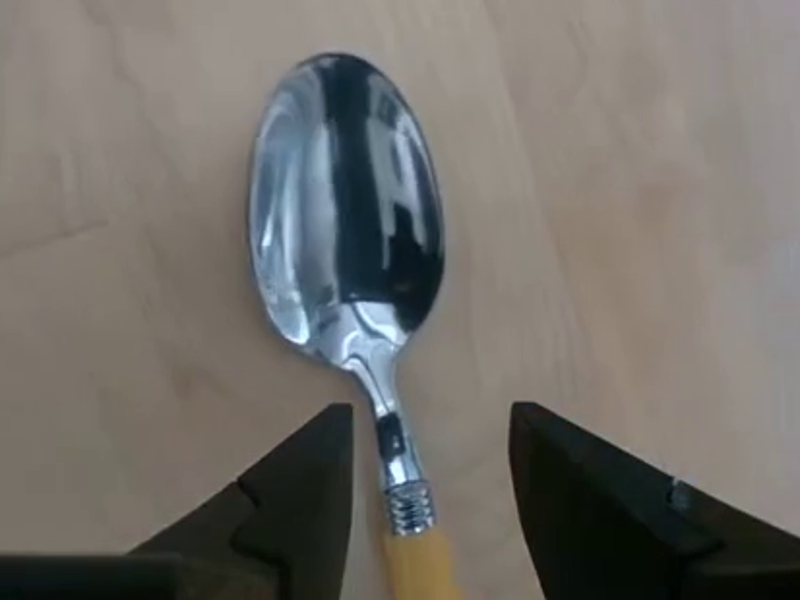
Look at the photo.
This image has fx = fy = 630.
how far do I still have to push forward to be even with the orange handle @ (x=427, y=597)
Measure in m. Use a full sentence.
The forward offset of the orange handle @ (x=427, y=597) from the gripper's fingertips along the gripper's pointing direction is 0.010 metres.
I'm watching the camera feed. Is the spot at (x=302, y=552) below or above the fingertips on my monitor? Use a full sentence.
The spot at (x=302, y=552) appears below the fingertips in the camera image.
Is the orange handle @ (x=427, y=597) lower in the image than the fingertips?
Yes.
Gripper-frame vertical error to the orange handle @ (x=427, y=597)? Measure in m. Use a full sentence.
For the arm to point straight at the orange handle @ (x=427, y=597), its up/down shift in the end effector's frame is 0.049 metres down.
